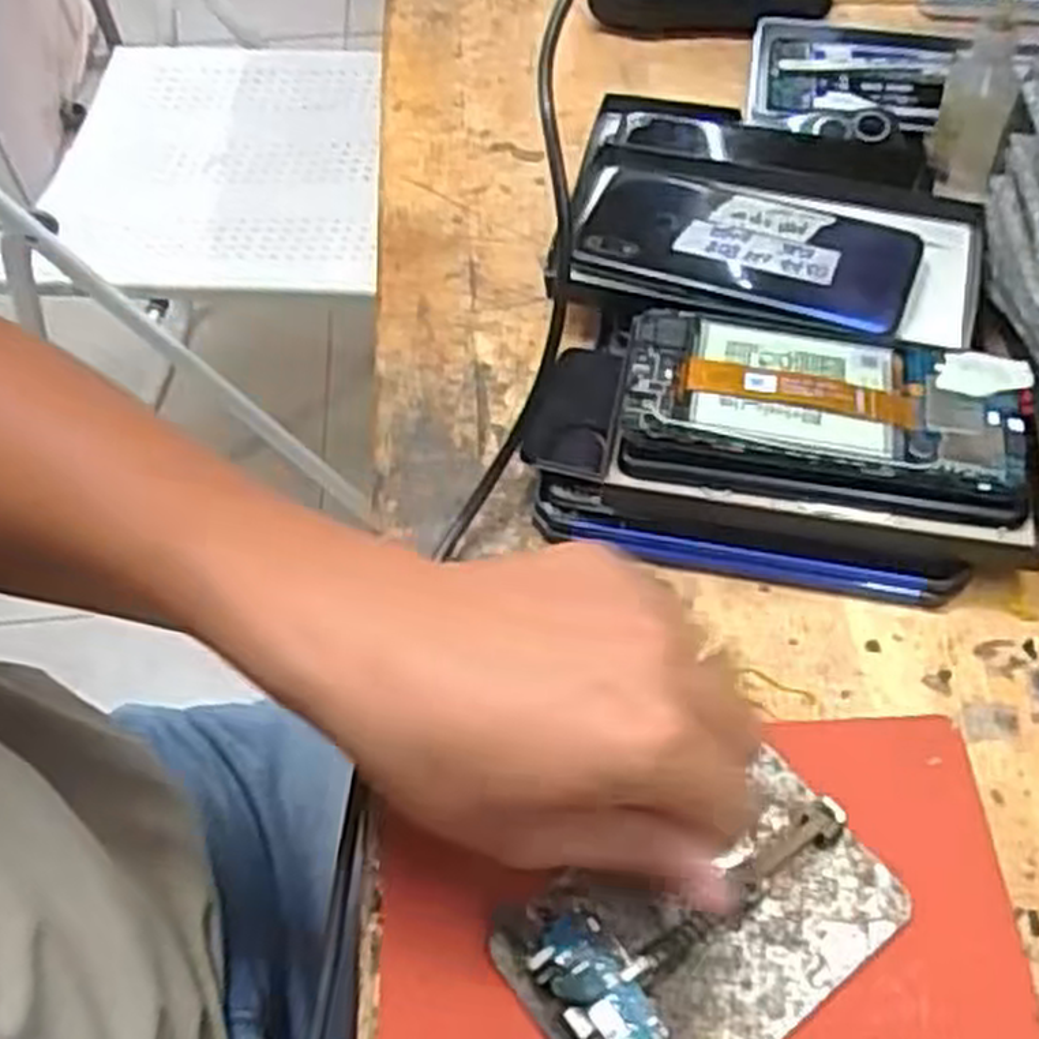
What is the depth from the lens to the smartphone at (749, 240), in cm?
51.8
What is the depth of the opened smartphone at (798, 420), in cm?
45.0
